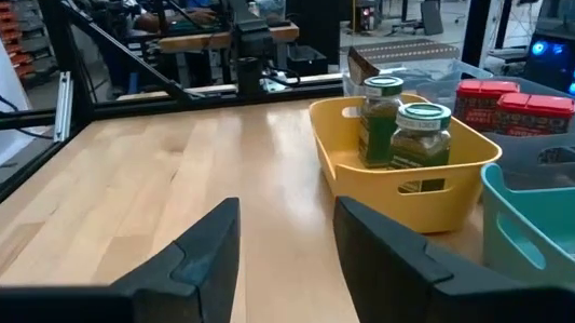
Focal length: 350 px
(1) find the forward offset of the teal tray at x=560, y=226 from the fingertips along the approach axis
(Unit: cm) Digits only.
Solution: 16.3
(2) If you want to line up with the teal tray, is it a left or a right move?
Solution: right
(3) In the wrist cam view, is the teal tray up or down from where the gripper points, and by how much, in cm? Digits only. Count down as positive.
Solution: +10.8
